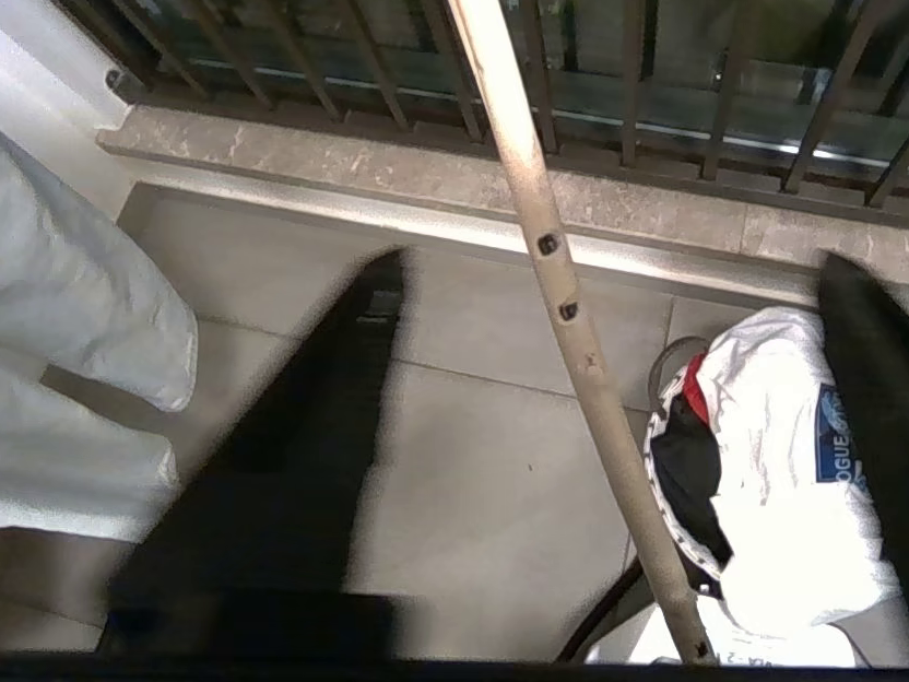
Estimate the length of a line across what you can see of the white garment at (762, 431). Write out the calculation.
Actual span ≈ 39.9 cm
Opposite edges: (732, 328), (820, 623)
Span in the image = sqrt((820 - 732)^2 + (623 - 328)^2) = 308 px
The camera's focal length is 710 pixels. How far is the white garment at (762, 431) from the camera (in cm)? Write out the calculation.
Distance = focal length * actual span / span in the image = 710 * 39.9 / 308 = 92.0 cm
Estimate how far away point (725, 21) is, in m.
0.836
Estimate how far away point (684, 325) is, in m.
1.408
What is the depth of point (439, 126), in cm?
122.4
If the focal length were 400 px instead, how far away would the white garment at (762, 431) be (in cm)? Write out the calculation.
Distance = focal length * actual span / span in the image = 400 * 39.9 / 308 = 51.8 cm
